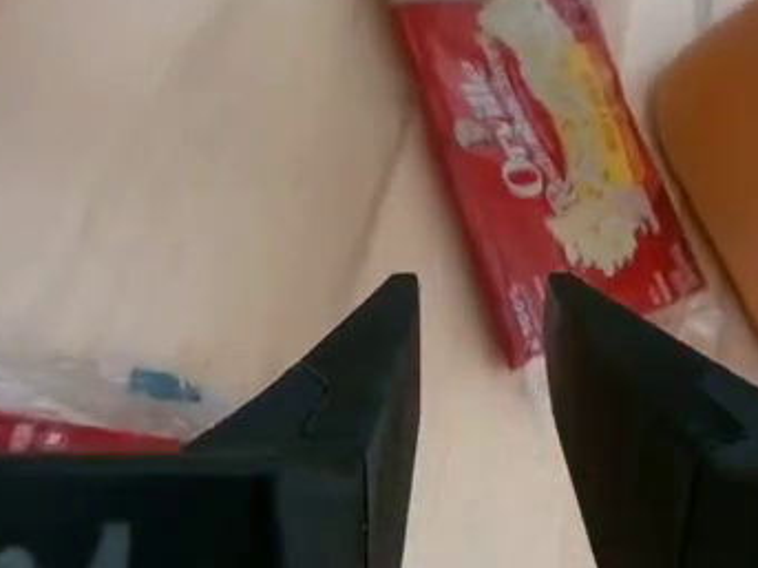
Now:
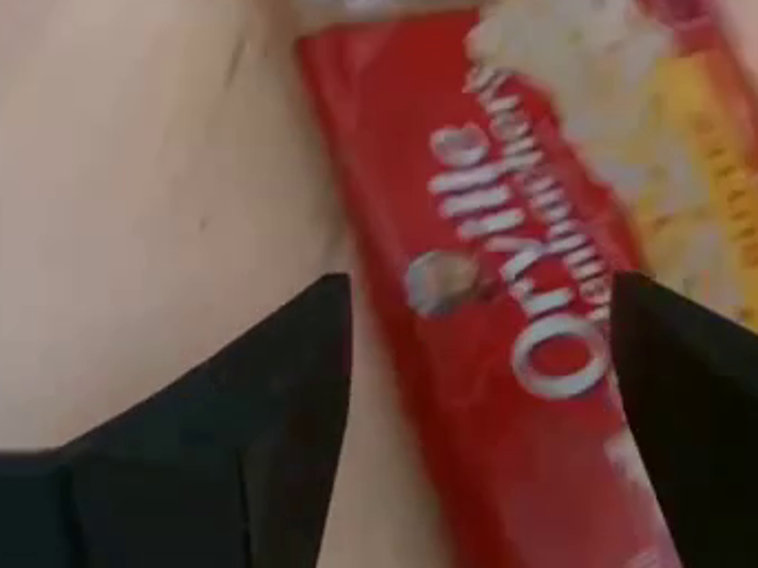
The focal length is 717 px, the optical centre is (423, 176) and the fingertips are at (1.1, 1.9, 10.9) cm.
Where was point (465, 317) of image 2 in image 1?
[479, 151]
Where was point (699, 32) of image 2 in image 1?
[586, 31]
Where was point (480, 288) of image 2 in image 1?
[486, 140]
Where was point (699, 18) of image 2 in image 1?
[586, 23]
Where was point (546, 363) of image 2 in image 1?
[516, 179]
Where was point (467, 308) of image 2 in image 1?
[481, 147]
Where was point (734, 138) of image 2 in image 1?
[602, 87]
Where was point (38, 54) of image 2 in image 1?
[259, 1]
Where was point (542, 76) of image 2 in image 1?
[510, 42]
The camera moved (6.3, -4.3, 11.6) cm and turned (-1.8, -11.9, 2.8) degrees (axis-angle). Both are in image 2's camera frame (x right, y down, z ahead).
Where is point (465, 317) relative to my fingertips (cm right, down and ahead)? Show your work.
Match in image 1: (479, 151)
Lens distortion: small
Corrected for the turn = (479, 151) rotated by (1.8, 11.9, -2.8) degrees = (632, 120)
Parallax in y = 120 - 317 = -197 px
Pixels from centre = 120 - 176 = -56 px
Depth = (focal length * move down - pixels from centre * move ahead) / parallax = (717 * (-4.3) - (-56) * 11.6) / (-197) = (-3083.1 - (-649.6)) / (-197) = -2433.5 / (-197) = 12.4 cm
Right of the camera = (x - centre x) * depth / focal length = (465 - 423) * 12.4 / 717 = 0.7 cm
Down from the camera = (y - centre y) * depth / focal length = (317 - 176) * 12.4 / 717 = 2.4 cm
From the fingertips = (right, down, depth) - fingertips = (0.7, 2.4, 12.4) - (1.1, 1.9, 10.9) = (-0.4, 0.5, 1.5) cm
Between the fingers? maybe
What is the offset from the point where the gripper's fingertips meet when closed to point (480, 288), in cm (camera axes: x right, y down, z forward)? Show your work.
Match in image 1: (486, 140)
Lens distortion: small
Corrected for the turn = (486, 140) rotated by (1.8, 11.9, -2.8) degrees = (639, 108)
Parallax in y = 108 - 288 = -180 px
Pixels from centre = 108 - 176 = -68 px
Depth = (focal length * move down - pixels from centre * move ahead) / parallax = (717 * (-4.3) - (-68) * 11.6) / (-180) = (-3083.1 - (-788.8)) / (-180) = -2294.3 / (-180) = 12.7 cm
Right of the camera = (x - centre x) * depth / focal length = (480 - 423) * 12.7 / 717 = 1.0 cm
Down from the camera = (y - centre y) * depth / focal length = (288 - 176) * 12.7 / 717 = 2.0 cm
From the fingertips = (right, down, depth) - fingertips = (1.0, 2.0, 12.7) - (1.1, 1.9, 10.9) = (-0.1, 0.1, 1.8) cm
Between the fingers? no
